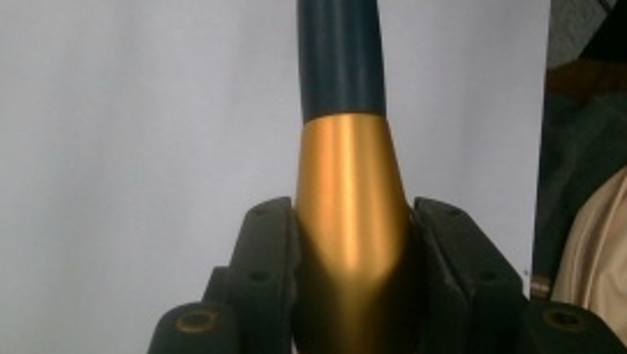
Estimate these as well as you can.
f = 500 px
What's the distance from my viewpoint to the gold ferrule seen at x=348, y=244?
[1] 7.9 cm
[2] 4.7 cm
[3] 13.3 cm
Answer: 1
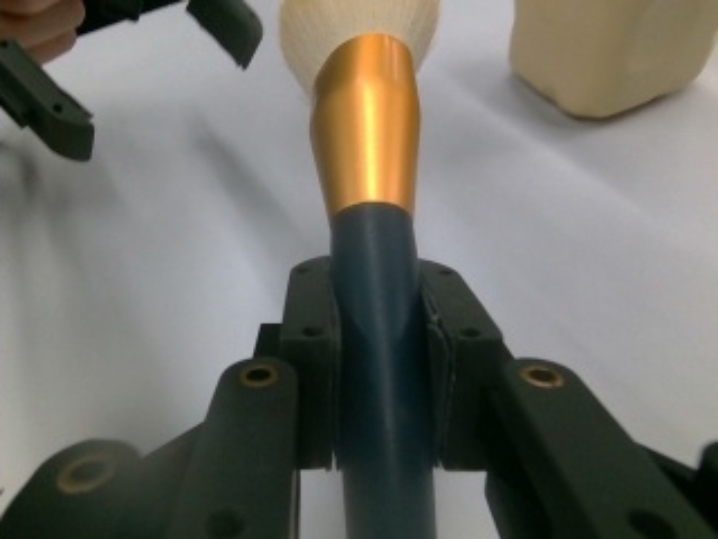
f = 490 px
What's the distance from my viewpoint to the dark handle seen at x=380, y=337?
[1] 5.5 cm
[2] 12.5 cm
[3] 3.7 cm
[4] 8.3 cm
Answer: 4
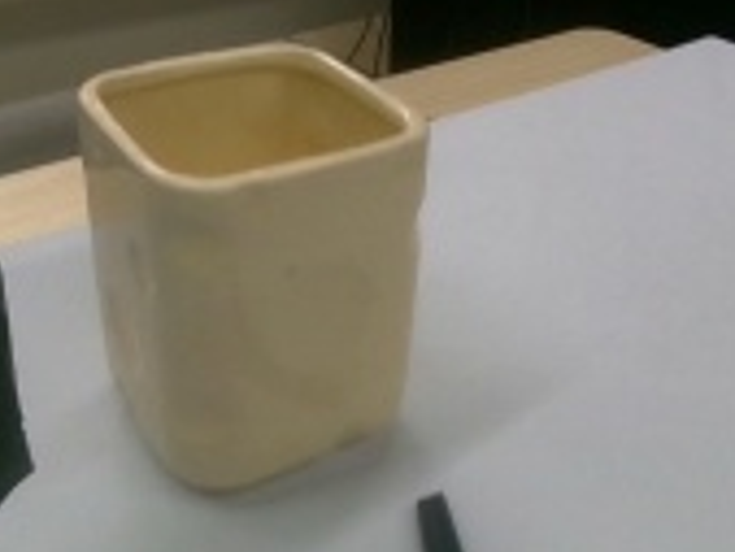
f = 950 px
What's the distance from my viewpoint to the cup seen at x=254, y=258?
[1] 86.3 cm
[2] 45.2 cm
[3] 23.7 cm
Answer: 3
